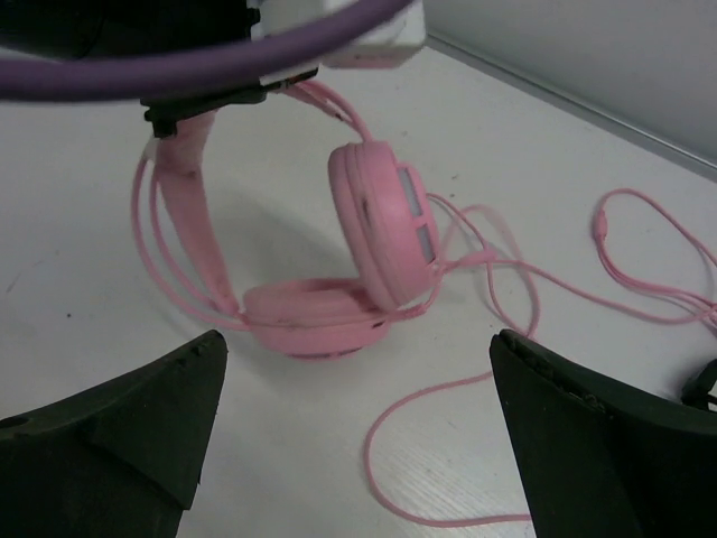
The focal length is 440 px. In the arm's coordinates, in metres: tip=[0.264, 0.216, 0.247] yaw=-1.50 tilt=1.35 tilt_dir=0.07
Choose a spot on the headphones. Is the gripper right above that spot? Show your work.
Headphones: at (317, 318)
Where the gripper would land: (360, 447)
Gap right in the image ≈ -0.027 m
Gap up in the image ≈ 0.060 m
Image right, in the arm's axes = (cos(yaw), sin(yaw)) = (cos(-1.50), sin(-1.50)) = (0.071, -0.997)
Image up, in the arm's axes = (-sin(yaw), cos(yaw)) = (0.997, 0.071)
Move = gap right × image right + gap up × image up = -0.027 × (0.071, -0.997) + 0.060 × (0.997, 0.071) = (0.058, 0.031) m
Target = tip + move = (0.264, 0.216) + (0.058, 0.031) = (0.322, 0.247) m
Length of the move = √(0.058² + 0.031²) = 0.066 m
Lined up (within 0.02 m)? 0.066 ≥ 0.02, so no
